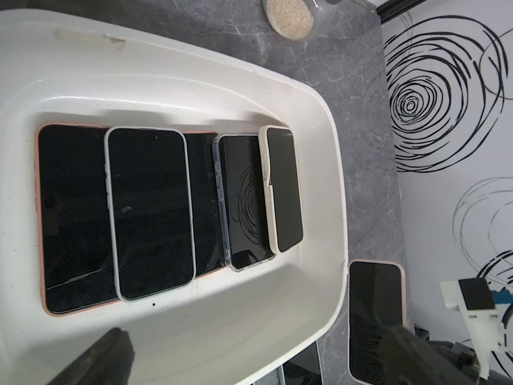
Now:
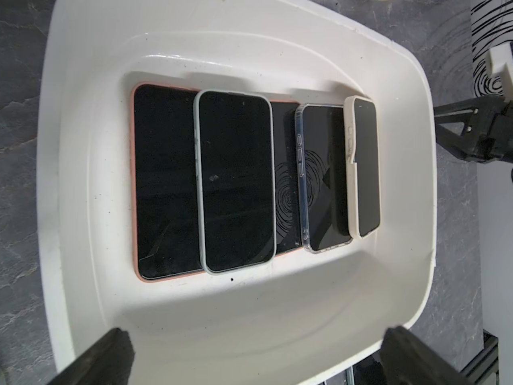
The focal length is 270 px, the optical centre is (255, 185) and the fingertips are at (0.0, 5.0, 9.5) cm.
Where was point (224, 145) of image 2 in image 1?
[137, 177]
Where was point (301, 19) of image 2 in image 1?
[203, 64]
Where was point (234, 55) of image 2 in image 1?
[148, 93]
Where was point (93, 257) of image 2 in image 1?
out of view
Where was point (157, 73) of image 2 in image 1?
[67, 112]
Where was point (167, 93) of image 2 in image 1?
[75, 132]
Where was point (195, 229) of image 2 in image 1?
[108, 260]
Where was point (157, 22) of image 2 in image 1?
[57, 69]
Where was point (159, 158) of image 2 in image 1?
[67, 193]
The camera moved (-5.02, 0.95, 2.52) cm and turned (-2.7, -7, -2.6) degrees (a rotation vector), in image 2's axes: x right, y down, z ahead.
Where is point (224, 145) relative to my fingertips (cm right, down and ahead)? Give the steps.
In image 1: (137, 177)
Lens distortion: small
With the camera's turn undone = (137, 177) rotated by (2.7, 7, 2.6) degrees = (175, 160)
Shift in x = 175 - 224 = -49 px
Pixels from centre = 175 - 255 = -80 px
Depth = (focal length * move right - pixels from centre * move ahead) / shift = (270 * (-5.02) - (-80) * 2.52) / (-49) = (-1355.4 - (-201.6)) / (-49) = -1153.8 / (-49) = 23.5 cm
Right of the camera ≈ -2.7 cm
Down from the camera ≈ -3.3 cm
Offset = (right, down, depth) - fingertips = (-2.7, -3.3, 23.5) - (0.0, 5.0, 9.5) = (-2.7, -8.3, 14.0) cm
Between the fingers? no
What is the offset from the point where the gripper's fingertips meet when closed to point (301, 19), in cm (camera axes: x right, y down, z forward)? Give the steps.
In image 1: (203, 64)
Lens distortion: small
With the camera's turn undone = (203, 64) rotated by (2.7, 7, 2.6) degrees = (242, 49)
Shift in x = 242 - 301 = -59 px
Pixels from centre = 242 - 255 = -13 px
Depth = (focal length * move right - pixels from centre * move ahead) / shift = (270 * (-5.02) - (-13) * 2.52) / (-59) = (-1355.4 - (-32.76)) / (-59) = -1322.64 / (-59) = 22.4 cm
Right of the camera ≈ 3.9 cm
Down from the camera ≈ -12.9 cm
Offset = (right, down, depth) - fingertips = (3.9, -12.9, 22.4) - (0.0, 5.0, 9.5) = (3.9, -17.9, 12.9) cm
Between the fingers? no
